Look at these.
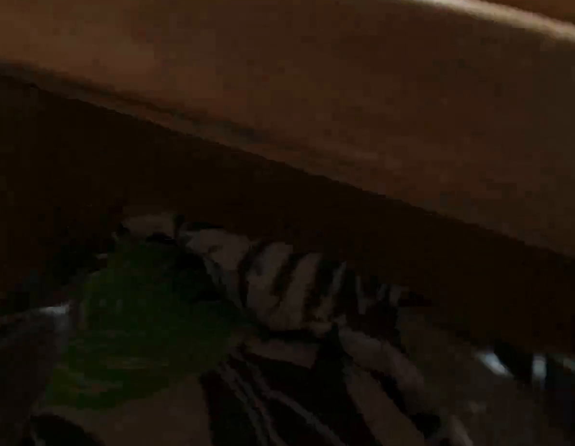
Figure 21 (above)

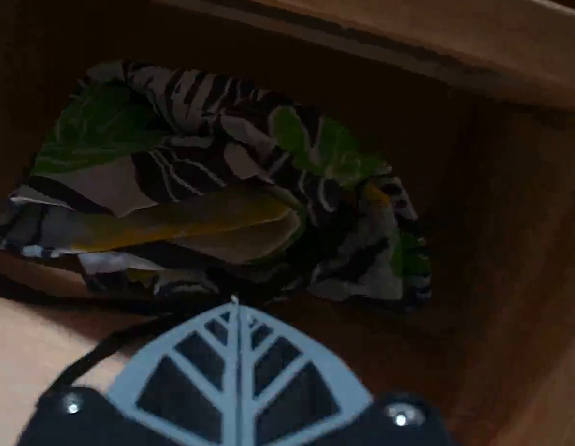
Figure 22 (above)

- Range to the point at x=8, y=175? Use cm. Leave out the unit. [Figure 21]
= 23.9
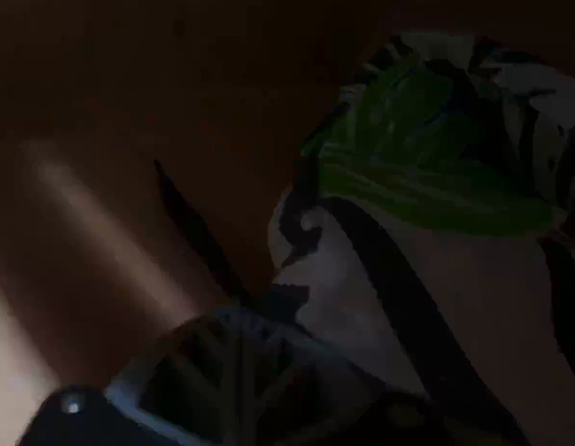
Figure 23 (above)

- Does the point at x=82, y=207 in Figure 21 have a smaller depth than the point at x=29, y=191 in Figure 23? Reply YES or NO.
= NO
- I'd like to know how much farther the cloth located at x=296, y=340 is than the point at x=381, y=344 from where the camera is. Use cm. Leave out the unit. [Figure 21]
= 3.4
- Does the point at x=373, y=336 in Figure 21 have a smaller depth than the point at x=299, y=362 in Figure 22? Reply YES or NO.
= NO
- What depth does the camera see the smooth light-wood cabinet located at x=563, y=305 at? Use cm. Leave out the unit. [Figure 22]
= 17.3
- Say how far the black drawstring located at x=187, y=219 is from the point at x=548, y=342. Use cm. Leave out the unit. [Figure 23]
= 10.6
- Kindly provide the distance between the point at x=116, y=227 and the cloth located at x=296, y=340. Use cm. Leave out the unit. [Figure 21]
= 14.8
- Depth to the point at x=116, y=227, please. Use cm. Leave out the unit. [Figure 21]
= 29.7
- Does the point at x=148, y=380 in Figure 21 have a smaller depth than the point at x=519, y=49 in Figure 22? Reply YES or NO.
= NO
